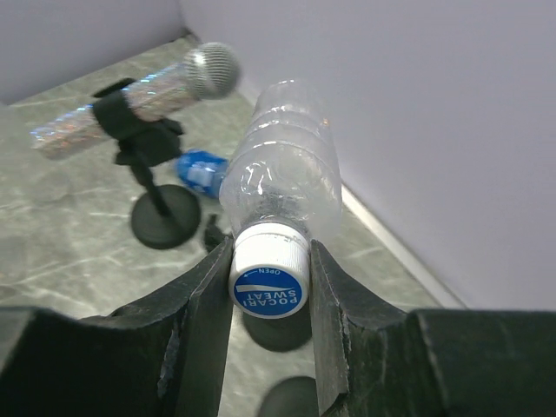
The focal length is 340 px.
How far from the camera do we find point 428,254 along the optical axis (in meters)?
0.51

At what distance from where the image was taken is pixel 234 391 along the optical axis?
1.399 ft

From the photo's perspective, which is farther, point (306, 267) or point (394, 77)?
point (394, 77)

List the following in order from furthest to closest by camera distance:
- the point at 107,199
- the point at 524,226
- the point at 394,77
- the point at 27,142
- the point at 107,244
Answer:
1. the point at 27,142
2. the point at 107,199
3. the point at 107,244
4. the point at 394,77
5. the point at 524,226

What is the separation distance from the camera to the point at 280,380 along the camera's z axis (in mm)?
434

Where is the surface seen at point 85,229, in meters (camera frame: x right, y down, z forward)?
(-0.308, 0.036, 0.525)

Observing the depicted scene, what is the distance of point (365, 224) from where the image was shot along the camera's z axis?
55.4 cm

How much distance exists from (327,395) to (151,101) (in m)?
0.32

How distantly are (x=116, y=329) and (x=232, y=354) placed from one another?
0.44 m

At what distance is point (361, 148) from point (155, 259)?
0.35 meters

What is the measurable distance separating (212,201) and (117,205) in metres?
0.15

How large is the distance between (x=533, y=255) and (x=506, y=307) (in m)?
0.11

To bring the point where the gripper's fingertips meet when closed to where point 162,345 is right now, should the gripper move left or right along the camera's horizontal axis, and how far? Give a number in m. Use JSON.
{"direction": "left", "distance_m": 0.016}

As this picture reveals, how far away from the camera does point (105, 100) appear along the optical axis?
1.072ft

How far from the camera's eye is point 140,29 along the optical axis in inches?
29.08

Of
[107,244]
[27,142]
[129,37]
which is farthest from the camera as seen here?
[129,37]

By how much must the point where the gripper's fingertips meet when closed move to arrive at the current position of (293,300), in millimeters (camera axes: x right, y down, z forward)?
(9, 16, -24)

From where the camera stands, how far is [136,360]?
5.3 centimetres

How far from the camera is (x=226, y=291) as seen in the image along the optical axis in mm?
118

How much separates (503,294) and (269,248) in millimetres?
420

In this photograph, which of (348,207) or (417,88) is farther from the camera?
(348,207)

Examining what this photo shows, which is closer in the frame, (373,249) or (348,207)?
(373,249)

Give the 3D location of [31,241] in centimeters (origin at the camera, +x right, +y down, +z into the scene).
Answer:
(-38.3, 5.2, 51.2)

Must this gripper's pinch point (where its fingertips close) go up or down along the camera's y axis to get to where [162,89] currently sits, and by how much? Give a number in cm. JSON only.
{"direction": "up", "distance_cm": 13.0}

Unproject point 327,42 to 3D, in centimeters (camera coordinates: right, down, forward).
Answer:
(5.6, -21.7, 44.7)

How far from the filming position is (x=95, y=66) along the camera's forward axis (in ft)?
2.40

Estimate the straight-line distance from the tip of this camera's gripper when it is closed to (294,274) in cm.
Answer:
3.1
